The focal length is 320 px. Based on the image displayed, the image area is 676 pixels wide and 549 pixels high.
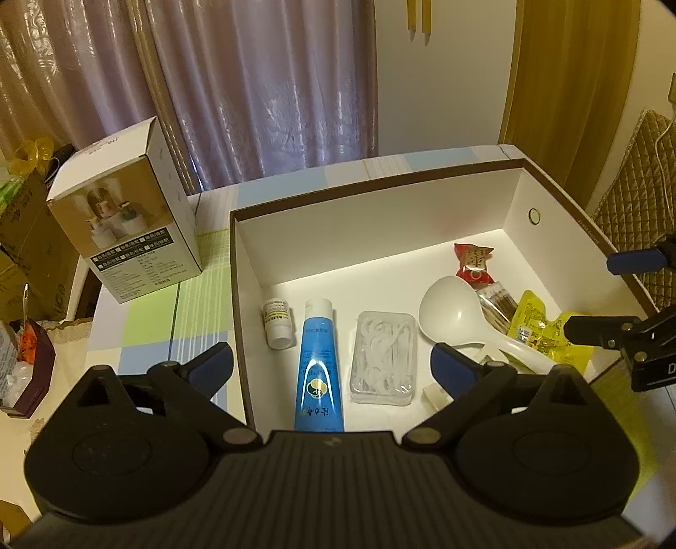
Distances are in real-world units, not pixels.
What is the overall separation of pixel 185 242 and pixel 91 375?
0.294 meters

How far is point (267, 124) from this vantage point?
4.139 feet

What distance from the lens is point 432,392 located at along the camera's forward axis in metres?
0.246

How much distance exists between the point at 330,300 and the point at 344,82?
1.160 m

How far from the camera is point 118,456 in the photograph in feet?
0.144

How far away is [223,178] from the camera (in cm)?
137.5

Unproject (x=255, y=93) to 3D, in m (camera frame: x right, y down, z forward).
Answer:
(-0.319, -0.736, 1.142)

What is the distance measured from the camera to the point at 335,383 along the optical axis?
0.883ft

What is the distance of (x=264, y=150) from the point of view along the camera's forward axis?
1359mm

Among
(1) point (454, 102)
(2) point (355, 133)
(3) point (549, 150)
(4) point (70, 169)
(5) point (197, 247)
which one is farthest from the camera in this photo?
(2) point (355, 133)

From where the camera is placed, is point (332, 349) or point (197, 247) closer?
point (332, 349)

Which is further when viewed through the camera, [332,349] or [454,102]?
[454,102]

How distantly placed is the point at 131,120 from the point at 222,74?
0.418 metres

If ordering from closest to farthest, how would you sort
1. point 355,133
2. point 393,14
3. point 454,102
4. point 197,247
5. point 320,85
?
point 197,247
point 454,102
point 393,14
point 320,85
point 355,133

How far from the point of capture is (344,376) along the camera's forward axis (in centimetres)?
28.6

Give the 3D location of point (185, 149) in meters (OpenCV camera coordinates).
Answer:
(-0.631, -0.516, 1.182)

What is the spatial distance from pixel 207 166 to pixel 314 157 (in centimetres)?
50.3

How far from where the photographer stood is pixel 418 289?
34.5cm

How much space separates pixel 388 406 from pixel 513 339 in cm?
13.9

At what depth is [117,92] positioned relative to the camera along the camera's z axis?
2.861 ft

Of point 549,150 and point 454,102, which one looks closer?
point 549,150

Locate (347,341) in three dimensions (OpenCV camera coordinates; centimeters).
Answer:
(1.5, 7.3, 31.0)

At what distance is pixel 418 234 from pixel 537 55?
0.483m
